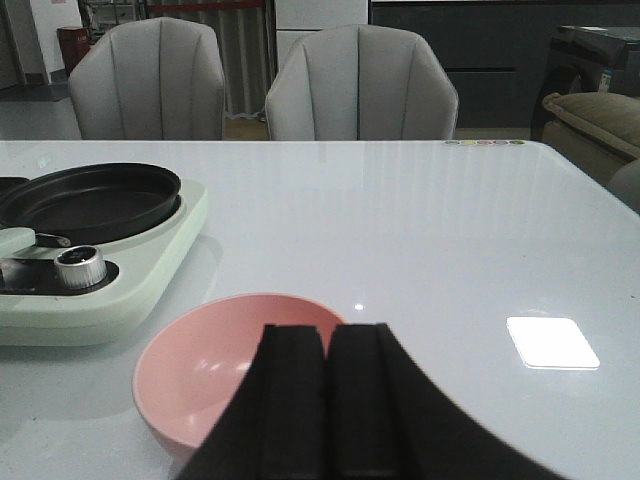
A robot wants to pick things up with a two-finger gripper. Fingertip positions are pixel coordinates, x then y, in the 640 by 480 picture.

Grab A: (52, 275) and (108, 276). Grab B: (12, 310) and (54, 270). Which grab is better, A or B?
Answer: A

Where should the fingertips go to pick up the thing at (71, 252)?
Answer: [[41, 284], [121, 264]]

